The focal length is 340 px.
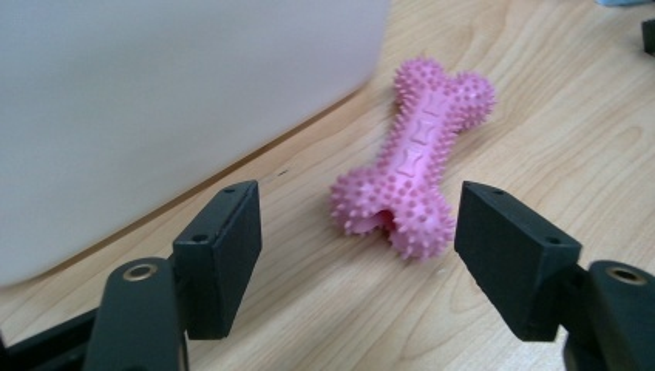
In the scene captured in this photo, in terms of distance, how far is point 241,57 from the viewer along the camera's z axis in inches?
5.31

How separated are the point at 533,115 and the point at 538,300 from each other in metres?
0.177

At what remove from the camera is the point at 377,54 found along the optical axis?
19.7cm

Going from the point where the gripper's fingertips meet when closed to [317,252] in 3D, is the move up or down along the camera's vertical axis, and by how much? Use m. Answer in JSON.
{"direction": "down", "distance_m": 0.025}

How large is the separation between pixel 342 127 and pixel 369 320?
0.111 metres

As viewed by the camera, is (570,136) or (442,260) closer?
(442,260)

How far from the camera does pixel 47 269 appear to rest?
15.0 cm

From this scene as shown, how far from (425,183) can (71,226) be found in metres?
0.155

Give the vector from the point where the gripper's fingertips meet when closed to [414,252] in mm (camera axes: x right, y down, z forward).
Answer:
(29, 22, 33)

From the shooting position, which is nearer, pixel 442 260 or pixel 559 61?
pixel 442 260

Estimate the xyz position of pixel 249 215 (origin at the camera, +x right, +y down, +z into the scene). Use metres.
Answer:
(-0.022, 0.008, 0.092)

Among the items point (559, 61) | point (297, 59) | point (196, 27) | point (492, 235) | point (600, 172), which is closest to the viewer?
point (492, 235)

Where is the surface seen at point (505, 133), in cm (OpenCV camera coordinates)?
(10.7, -3.1, 20.1)

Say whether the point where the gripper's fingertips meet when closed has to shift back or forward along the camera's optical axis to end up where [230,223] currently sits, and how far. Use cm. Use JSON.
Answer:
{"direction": "back", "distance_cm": 3.4}

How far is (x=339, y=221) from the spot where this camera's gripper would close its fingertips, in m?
0.044

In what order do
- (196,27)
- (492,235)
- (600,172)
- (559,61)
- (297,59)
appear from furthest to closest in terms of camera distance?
1. (559,61)
2. (600,172)
3. (297,59)
4. (196,27)
5. (492,235)

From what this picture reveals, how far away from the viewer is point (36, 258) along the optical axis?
14.3 cm

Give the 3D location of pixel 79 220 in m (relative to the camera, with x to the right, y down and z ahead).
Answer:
(-0.107, 0.015, 0.143)

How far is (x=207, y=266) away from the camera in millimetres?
70

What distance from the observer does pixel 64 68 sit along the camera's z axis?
0.316 feet

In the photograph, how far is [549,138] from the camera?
200mm

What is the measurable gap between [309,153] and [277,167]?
2.0 cm

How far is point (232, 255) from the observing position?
0.079 metres

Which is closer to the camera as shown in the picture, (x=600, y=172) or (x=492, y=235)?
(x=492, y=235)

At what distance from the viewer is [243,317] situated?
151 mm

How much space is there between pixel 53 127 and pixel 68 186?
0.100 feet

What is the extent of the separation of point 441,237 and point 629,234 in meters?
0.109
